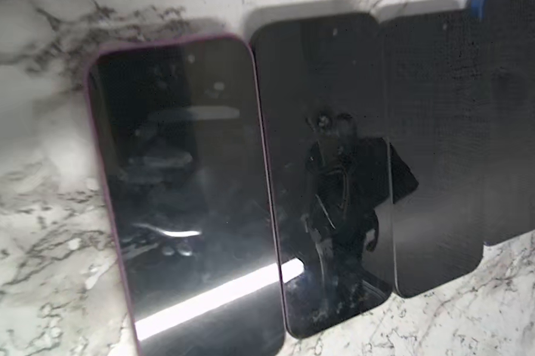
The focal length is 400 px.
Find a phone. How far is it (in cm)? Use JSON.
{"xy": [174, 108], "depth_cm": 16.3}
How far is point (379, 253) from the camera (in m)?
0.218
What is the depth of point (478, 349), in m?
0.271
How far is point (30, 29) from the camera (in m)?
0.147
